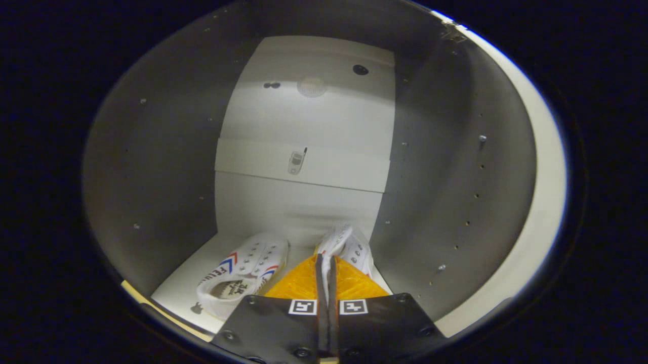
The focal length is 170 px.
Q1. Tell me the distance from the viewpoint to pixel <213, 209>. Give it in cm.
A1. 27.9 centimeters

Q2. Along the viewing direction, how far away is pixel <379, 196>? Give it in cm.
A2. 31.6 centimeters

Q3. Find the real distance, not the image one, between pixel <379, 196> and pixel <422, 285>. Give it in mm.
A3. 207 millimeters

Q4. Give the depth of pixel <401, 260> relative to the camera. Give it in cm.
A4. 21.3 centimeters

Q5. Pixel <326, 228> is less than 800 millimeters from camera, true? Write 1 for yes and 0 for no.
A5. 1

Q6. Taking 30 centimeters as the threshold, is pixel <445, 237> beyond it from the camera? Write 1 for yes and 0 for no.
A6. 0

